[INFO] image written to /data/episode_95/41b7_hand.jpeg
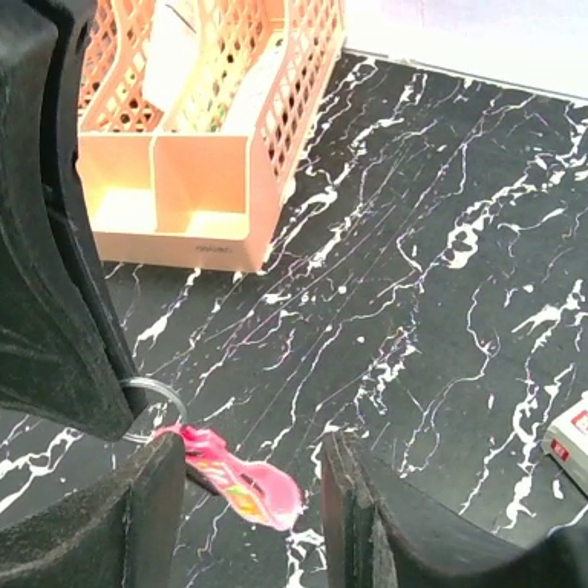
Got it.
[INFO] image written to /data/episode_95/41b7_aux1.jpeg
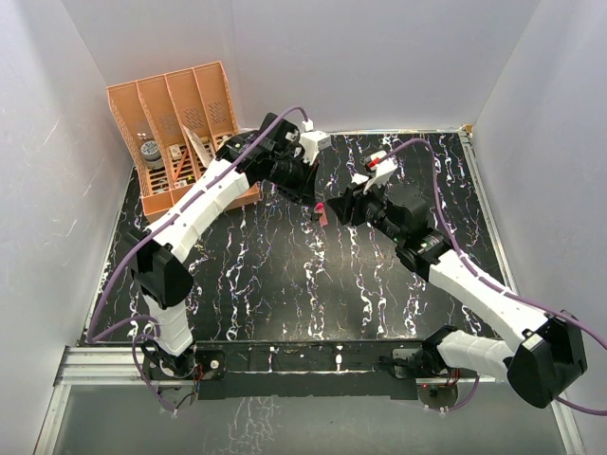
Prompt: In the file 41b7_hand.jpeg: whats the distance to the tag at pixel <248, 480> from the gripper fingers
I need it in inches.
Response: 2.9

